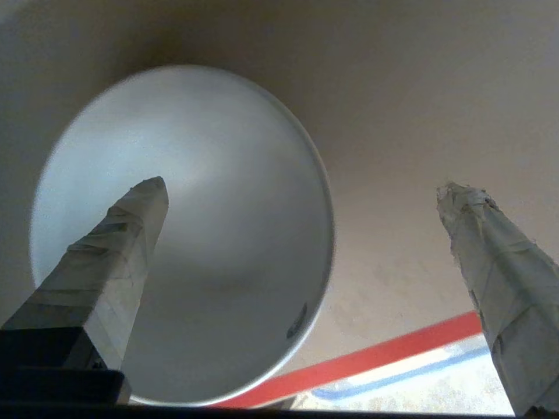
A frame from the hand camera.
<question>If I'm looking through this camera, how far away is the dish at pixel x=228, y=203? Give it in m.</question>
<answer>0.170 meters</answer>
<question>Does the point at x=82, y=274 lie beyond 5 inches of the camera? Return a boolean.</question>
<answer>False</answer>
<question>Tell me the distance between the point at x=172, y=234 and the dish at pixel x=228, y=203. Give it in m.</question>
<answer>0.032 meters</answer>
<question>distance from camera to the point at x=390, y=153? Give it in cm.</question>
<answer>17.7 centimeters</answer>
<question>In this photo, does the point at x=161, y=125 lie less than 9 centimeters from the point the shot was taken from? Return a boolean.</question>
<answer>False</answer>
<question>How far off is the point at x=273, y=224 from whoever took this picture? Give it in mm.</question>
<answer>159 millimeters</answer>
